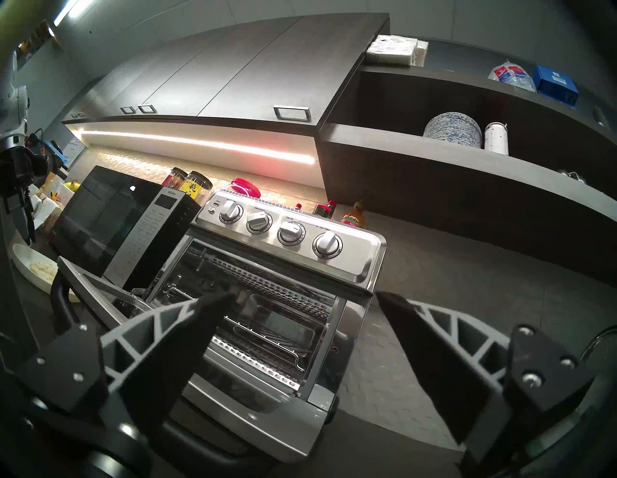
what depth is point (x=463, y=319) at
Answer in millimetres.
Its depth is about 71 millimetres.
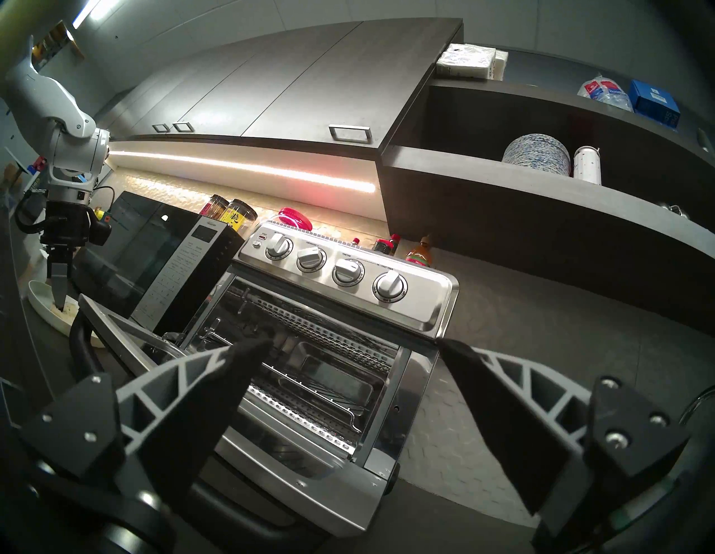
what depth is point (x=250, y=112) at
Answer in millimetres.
Its depth is about 842 millimetres.
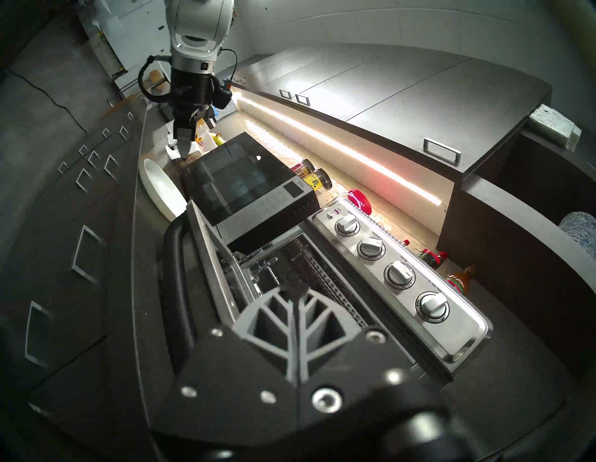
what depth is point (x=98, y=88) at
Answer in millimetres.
Its depth is about 2681 millimetres.
